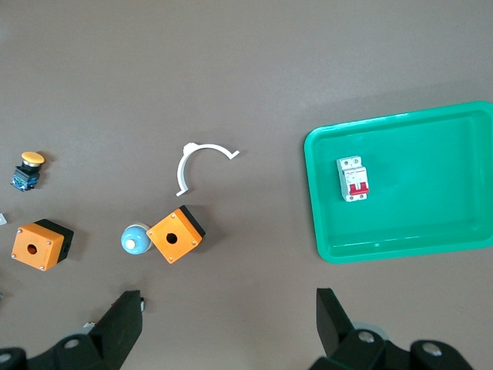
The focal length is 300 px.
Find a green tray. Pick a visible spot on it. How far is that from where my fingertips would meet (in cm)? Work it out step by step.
Where the fingertips would meet: at (228, 294), depth ≈ 16.4 cm
Green tray: at (427, 159), depth ≈ 54.6 cm
Forward = object depth - fingertip depth = 54.6 - 16.4 = 38.2 cm
Right of the fingertips ≈ 34.1 cm
Down from the fingertips ≈ -10.8 cm
Distance = √(forward² + right² + down²) = √(38.2² + 34.1² + (-10.8)²) = 52.3 cm
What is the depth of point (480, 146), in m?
0.530
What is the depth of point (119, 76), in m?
0.580
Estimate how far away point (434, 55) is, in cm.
51.6
